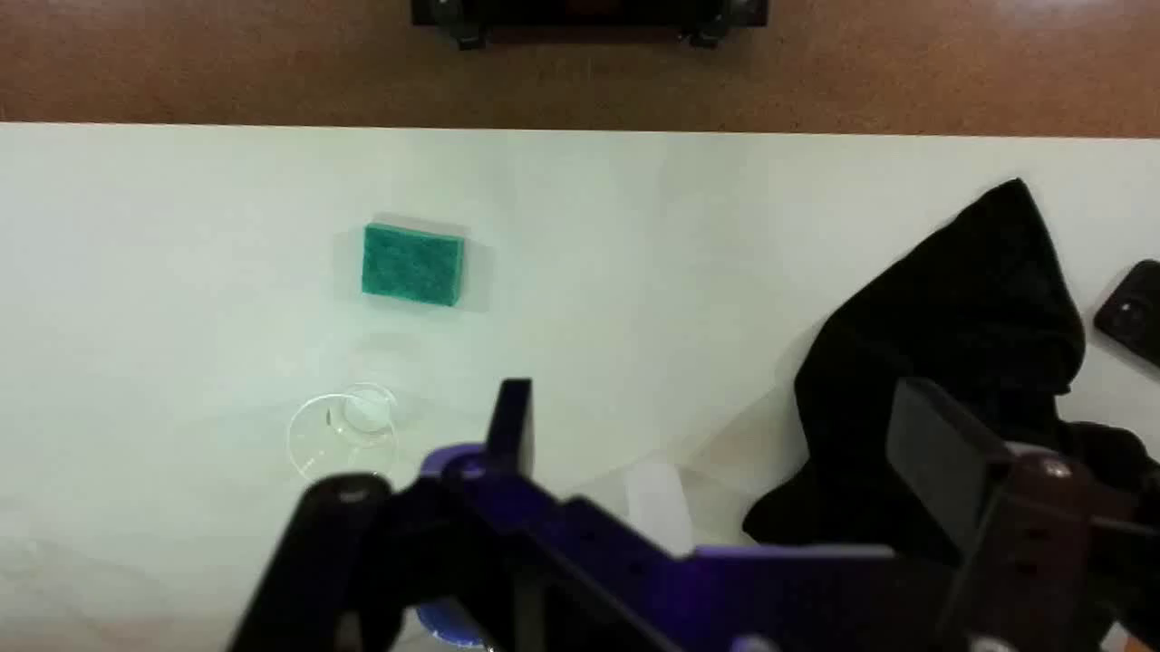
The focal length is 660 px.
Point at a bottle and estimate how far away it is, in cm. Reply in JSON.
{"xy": [657, 507], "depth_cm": 58.0}
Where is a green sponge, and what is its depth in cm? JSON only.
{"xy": [412, 265], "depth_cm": 57.9}
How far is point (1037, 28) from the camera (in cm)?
122.3
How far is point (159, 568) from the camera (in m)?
0.686
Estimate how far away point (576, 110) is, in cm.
125.7
